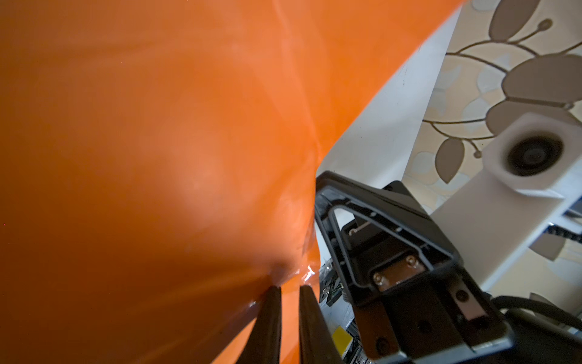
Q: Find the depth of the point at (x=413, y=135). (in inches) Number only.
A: 17.8
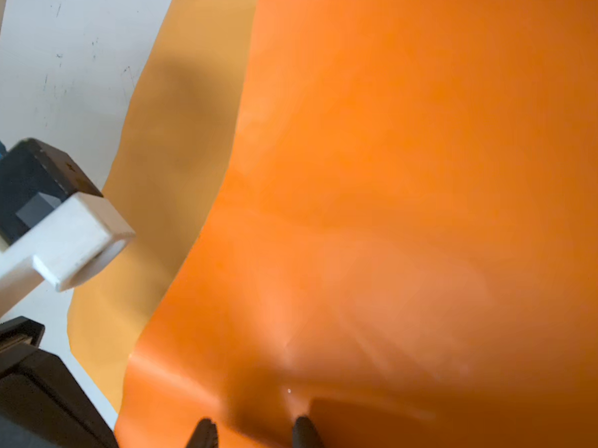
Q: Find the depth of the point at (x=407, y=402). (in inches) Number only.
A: 3.4
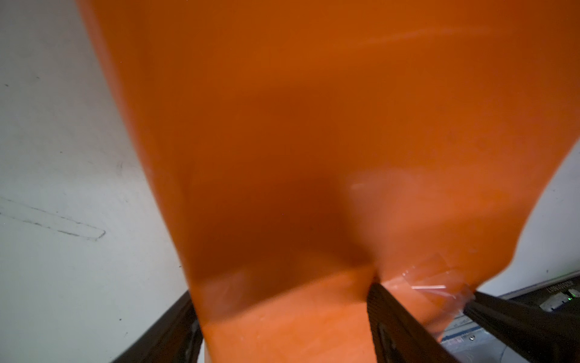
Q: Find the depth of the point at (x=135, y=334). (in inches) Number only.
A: 7.4
